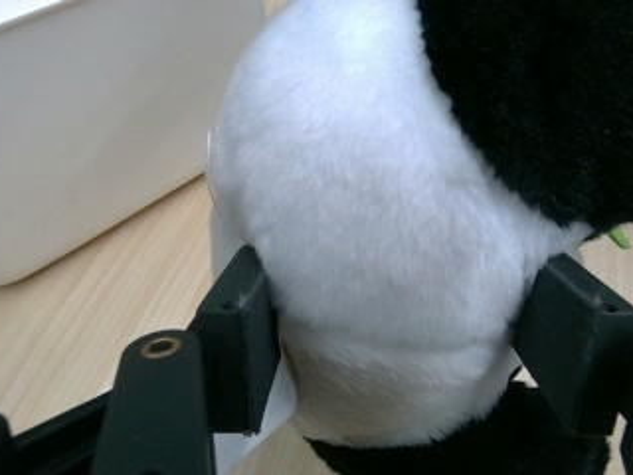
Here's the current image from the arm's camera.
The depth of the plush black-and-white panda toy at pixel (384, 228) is eight centimetres.
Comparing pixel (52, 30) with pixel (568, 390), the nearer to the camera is pixel (568, 390).
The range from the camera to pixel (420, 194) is eight centimetres.
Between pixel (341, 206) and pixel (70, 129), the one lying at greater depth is pixel (70, 129).
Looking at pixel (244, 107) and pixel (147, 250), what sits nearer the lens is pixel (244, 107).
